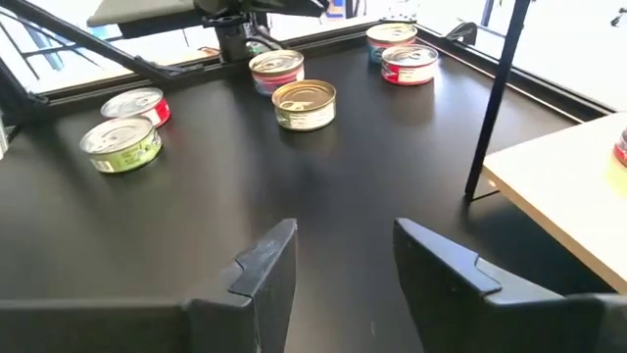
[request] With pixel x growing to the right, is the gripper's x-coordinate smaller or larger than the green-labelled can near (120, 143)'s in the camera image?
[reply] larger
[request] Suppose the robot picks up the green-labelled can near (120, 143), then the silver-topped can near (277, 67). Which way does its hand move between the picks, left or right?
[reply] right
